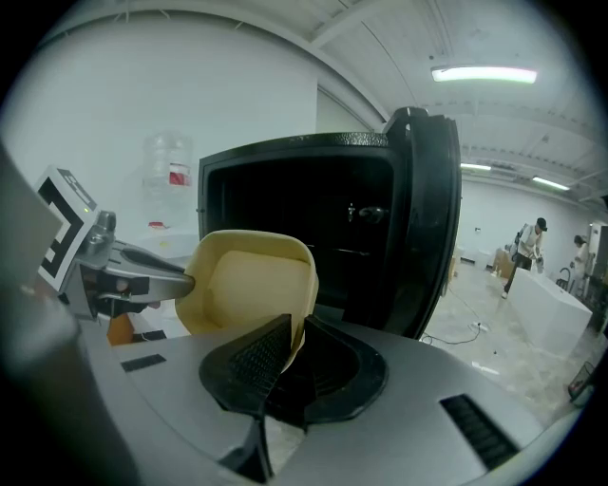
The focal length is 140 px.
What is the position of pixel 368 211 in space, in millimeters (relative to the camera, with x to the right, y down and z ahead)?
(97, -48, 193)

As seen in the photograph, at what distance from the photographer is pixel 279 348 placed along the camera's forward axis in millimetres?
87

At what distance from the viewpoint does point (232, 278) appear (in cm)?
15.8

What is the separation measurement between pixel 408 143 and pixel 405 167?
26mm

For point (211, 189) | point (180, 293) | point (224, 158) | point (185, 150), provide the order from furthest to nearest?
point (185, 150) → point (211, 189) → point (224, 158) → point (180, 293)

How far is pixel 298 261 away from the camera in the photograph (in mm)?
144

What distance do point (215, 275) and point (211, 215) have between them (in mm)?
159

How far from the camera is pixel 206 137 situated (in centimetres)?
68.3

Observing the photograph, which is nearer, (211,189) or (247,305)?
(247,305)

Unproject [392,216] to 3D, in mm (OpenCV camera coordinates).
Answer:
(109, -32, 151)

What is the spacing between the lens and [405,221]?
5.48 inches

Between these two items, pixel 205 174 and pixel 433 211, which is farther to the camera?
pixel 205 174

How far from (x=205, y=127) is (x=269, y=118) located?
48.5 cm

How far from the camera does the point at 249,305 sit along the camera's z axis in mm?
146

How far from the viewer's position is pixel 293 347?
0.328 ft

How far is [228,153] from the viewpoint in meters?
0.21

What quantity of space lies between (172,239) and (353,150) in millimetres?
728
